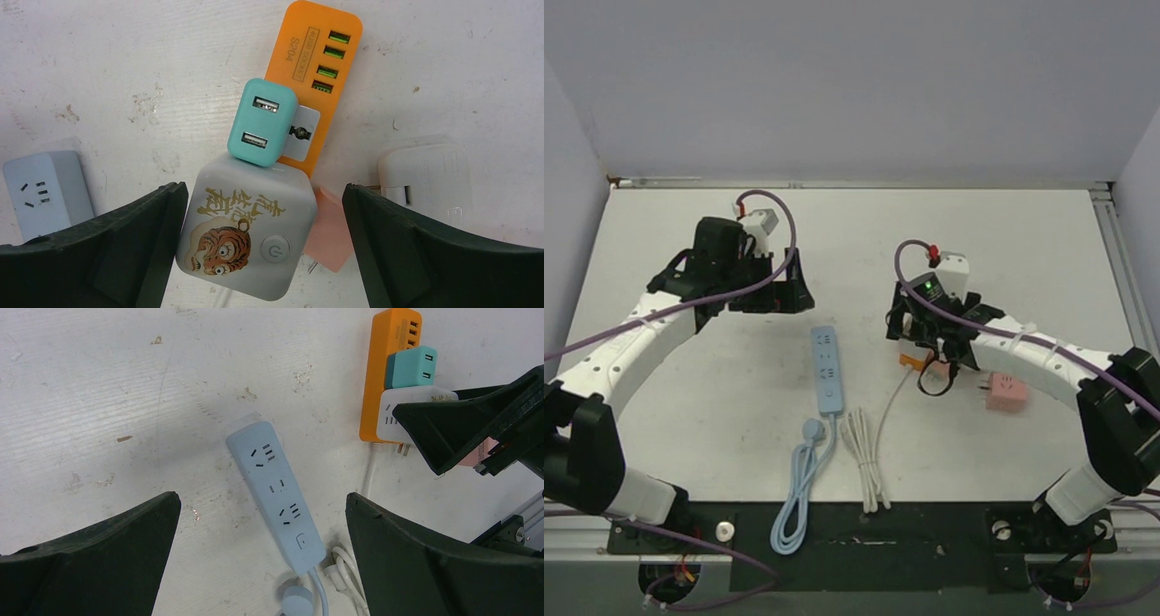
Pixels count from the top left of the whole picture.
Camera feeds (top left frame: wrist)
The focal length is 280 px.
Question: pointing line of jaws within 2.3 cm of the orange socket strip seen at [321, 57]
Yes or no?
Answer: no

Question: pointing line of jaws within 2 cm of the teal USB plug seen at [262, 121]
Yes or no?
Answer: no

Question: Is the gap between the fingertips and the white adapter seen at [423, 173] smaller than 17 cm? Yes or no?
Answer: yes

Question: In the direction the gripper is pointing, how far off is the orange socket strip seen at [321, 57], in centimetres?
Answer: roughly 7 cm

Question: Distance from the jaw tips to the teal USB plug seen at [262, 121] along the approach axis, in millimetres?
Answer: roughly 16 mm

